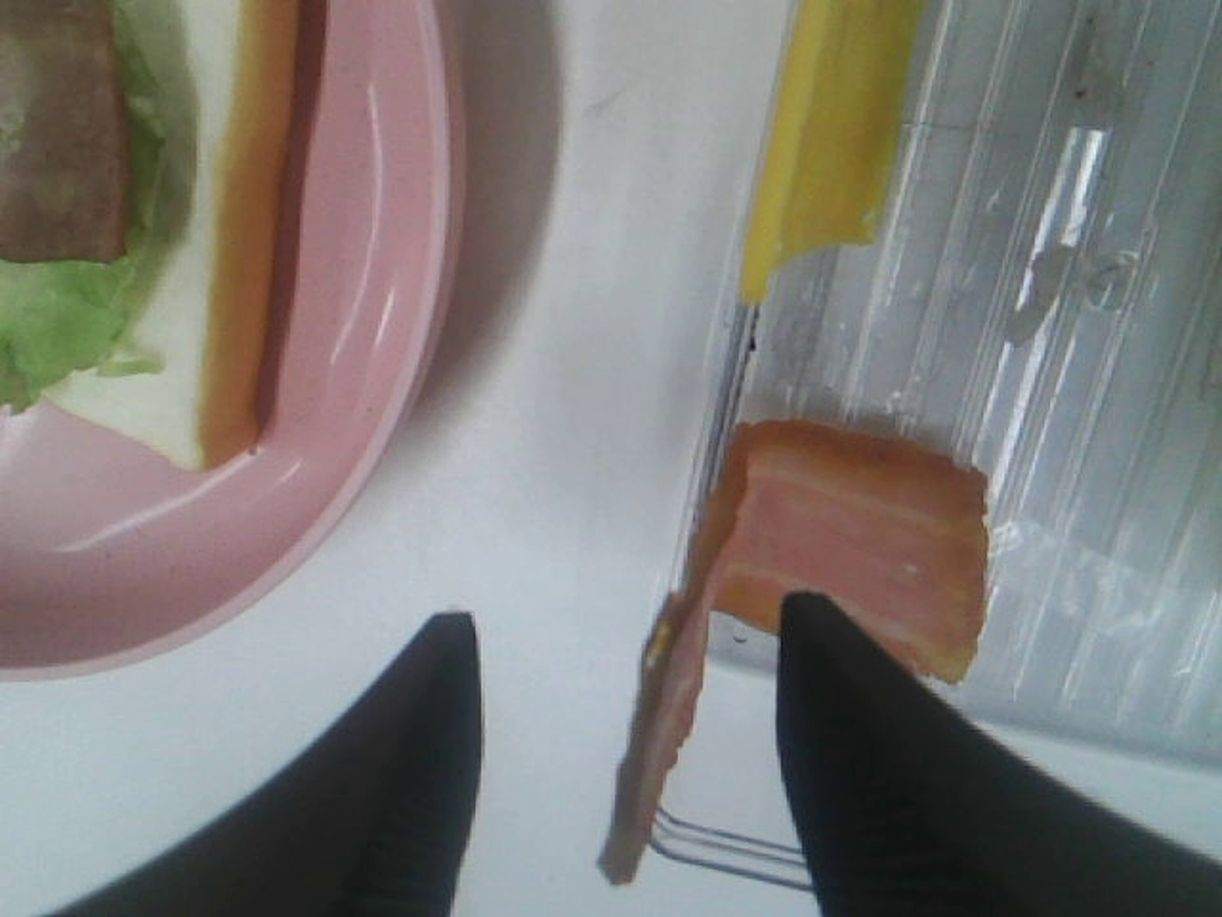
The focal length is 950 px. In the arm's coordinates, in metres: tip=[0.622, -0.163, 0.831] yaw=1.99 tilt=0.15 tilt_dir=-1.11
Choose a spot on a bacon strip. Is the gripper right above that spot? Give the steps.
Bacon strip: at (854, 516)
Where the gripper would land: (689, 465)
Error right in the image ≈ 0.031 m
Error up in the image ≈ -0.003 m
Image right, in the arm's axes = (cos(yaw), sin(yaw)) = (cos(1.99), sin(1.99)) = (-0.407, 0.913)
Image up, in the arm's axes = (-sin(yaw), cos(yaw)) = (-0.913, -0.407)
Move = error right × image right + error up × image up = 0.031 × (-0.407, 0.913) + (-0.003) × (-0.913, -0.407) = (-0.010, 0.030) m
Target = tip + move = (0.622, -0.163) + (-0.010, 0.030) = (0.612, -0.133) m
Length of the move = √((-0.010)² + 0.030²) = 0.032 m
Lined up (within 0.02 m)? 0.032 ≥ 0.02, so no
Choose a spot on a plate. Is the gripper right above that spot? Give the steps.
Plate: at (128, 553)
Where the gripper would land: (689, 465)
Error right in the image ≈ -0.117 m
Error up in the image ≈ -0.024 m
Image right, in the arm's axes = (cos(yaw), sin(yaw)) = (cos(1.99), sin(1.99)) = (-0.407, 0.913)
Image up, in the arm's axes = (-sin(yaw), cos(yaw)) = (-0.913, -0.407)
Move = error right × image right + error up × image up = -0.117 × (-0.407, 0.913) + (-0.024) × (-0.913, -0.407) = (0.070, -0.097) m
Target = tip + move = (0.622, -0.163) + (0.070, -0.097) = (0.692, -0.260) m
Length of the move = √(0.070² + (-0.097)²) = 0.120 m
Lined up (within 0.02 m)? 0.120 ≥ 0.02, so no
